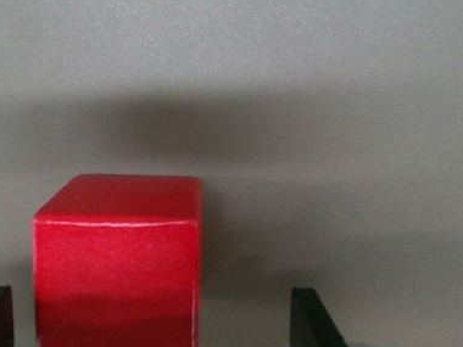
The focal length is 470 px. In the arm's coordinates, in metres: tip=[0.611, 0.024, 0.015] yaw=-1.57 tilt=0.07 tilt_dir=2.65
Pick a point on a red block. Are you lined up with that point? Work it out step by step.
Red block: at (116, 267)
Going straight down, the gripper lands at: (153, 298)
Gap right in the image ≈ -0.007 m
Gap up in the image ≈ 0.026 m
Image right, in the arm's axes = (cos(yaw), sin(yaw)) = (cos(-1.57), sin(-1.57)) = (0.001, -1.000)
Image up, in the arm's axes = (-sin(yaw), cos(yaw)) = (1.000, 0.001)
Move = gap right · image right + gap up · image up = -0.007 · (0.001, -1.000) + 0.026 · (1.000, 0.001) = (0.026, 0.007) m
Target = tip + move = (0.611, 0.024) + (0.026, 0.007) = (0.637, 0.031) m
Distance to move = √(0.026² + 0.007²) = 0.027 m
Lined up (within 0.02 m)? 0.027 ≥ 0.02, so no
